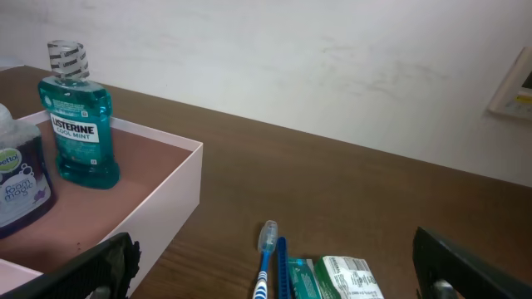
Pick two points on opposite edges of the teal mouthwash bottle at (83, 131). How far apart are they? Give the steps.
Physical size: about 17.6 cm
Opposite edges: (61, 40), (97, 188)
Size in the image = sqrt((97 - 61)^2 + (188 - 40)^2) = 152 px
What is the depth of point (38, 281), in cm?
6.2
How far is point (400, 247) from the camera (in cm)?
35.6
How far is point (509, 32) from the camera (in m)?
0.470
